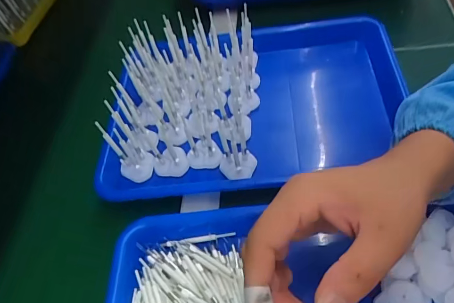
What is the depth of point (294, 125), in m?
0.386
